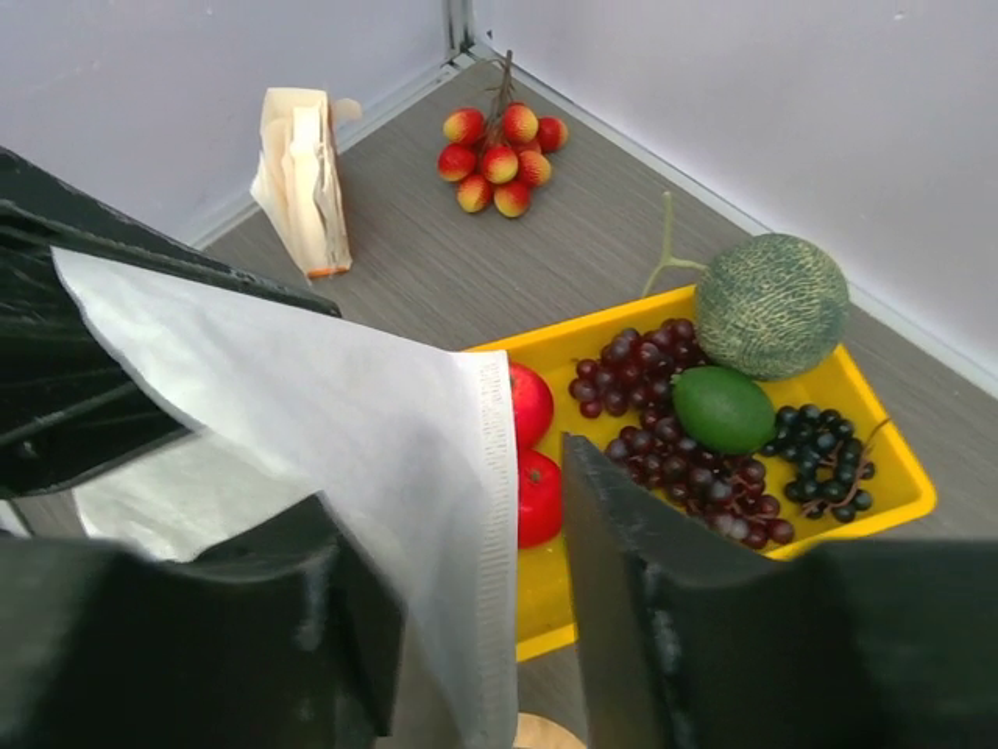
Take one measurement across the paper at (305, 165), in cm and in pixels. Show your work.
Physical size ≈ 16.8 cm
Opposite edges: (299, 265), (310, 89)
Apparent size = √((310 − 299)² + (265 − 89)²) = 176 px
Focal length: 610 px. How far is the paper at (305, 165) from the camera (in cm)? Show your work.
Distance from the camera = focal length × physical size ÷ apparent size = 610 × 16.8 ÷ 176 = 58.2 cm
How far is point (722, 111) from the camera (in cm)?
62.0
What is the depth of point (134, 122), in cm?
59.6
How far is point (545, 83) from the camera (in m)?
0.770
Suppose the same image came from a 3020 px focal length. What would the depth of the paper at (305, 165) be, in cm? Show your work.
Distance from the camera = focal length × physical size ÷ apparent size = 3020 × 16.8 ÷ 176 = 288.3 cm
